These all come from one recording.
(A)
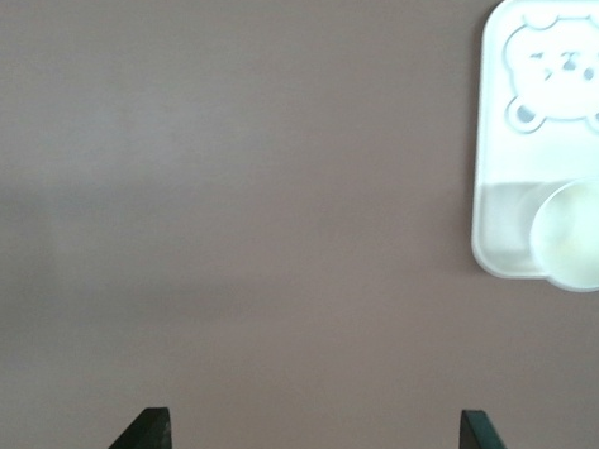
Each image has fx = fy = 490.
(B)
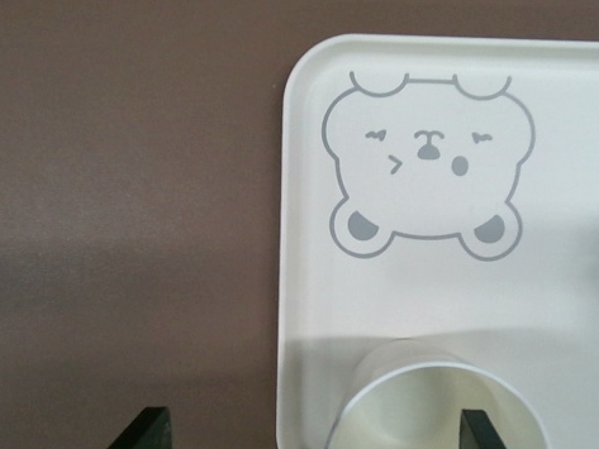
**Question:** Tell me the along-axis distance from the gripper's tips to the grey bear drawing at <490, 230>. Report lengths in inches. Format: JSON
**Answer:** {"estimate_in": 3.3}

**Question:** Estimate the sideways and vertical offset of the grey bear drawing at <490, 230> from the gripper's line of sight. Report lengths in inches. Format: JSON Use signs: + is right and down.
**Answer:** {"right_in": 3.2, "down_in": -2.6}

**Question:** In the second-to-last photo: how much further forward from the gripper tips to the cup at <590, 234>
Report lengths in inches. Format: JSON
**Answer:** {"estimate_in": 9.9}

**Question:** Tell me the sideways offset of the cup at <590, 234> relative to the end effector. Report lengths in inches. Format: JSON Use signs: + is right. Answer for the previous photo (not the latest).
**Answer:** {"right_in": 8.5}

